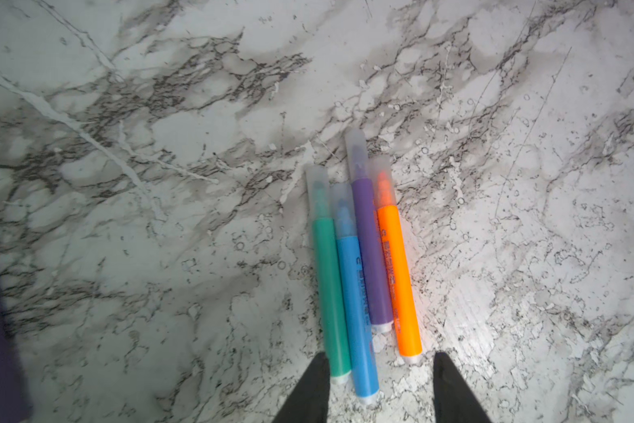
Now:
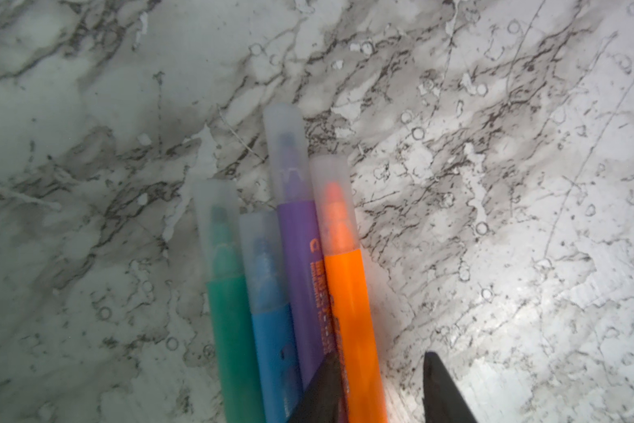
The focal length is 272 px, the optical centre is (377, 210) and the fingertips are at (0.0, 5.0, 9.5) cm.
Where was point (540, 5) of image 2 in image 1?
[482, 92]
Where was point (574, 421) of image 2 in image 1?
[520, 312]
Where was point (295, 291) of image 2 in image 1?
[363, 227]
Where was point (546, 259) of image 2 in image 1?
[496, 218]
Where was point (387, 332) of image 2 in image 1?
[411, 258]
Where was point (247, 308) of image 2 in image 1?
[335, 235]
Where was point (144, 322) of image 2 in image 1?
[264, 252]
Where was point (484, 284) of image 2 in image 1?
[464, 231]
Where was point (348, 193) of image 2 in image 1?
[390, 177]
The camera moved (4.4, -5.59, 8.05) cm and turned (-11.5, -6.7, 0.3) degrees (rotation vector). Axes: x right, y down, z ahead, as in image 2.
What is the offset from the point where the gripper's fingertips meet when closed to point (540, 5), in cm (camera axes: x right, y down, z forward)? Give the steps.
Match in image 1: (482, 92)
Lens distortion: small
Corrected for the turn = (482, 92) rotated by (11.5, 6.7, -0.3) degrees = (536, 9)
Parallax in x = 536 - 540 = -4 px, too small to triangulate
Estimated depth ≈ 11.7 cm
Right of the camera ≈ 7.0 cm
Down from the camera ≈ -8.3 cm
Offset = (right, down, depth) - fingertips = (7.0, -8.3, 11.7) - (0.0, 5.0, 9.5) = (7.0, -13.3, 2.2) cm
If I closed now, would that point be between the fingertips? no
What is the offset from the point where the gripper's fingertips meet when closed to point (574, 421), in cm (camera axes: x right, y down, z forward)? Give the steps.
Match in image 1: (520, 312)
Lens distortion: small
Corrected for the turn = (520, 312) rotated by (11.5, 6.7, -0.3) degrees = (555, 257)
Parallax in y = 257 - 421 = -164 px
Pixels from centre = 257 - 210 = 47 px
Depth = (focal length * move down - pixels from centre * move ahead) / parallax = (272 * (-5.59) - 47 * 8.05) / (-164) = (-1520.48 - 378.35) / (-164) = -1898.83 / (-164) = 11.6 cm
Right of the camera ≈ 8.4 cm
Down from the camera ≈ 8.5 cm
Offset = (right, down, depth) - fingertips = (8.4, 8.5, 11.6) - (0.0, 5.0, 9.5) = (8.4, 3.5, 2.1) cm
If I closed now, would that point be between the fingertips? no
